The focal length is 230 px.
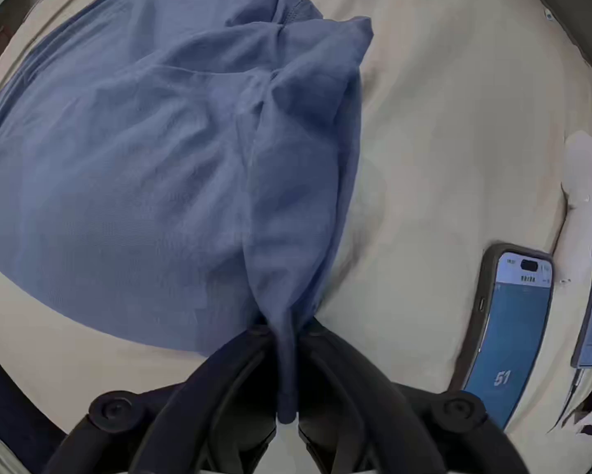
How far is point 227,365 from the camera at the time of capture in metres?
0.070

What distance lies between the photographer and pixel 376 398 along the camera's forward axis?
54 mm

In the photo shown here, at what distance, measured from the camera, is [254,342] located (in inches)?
3.38

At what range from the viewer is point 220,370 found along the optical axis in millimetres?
68

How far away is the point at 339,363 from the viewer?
7.1 cm
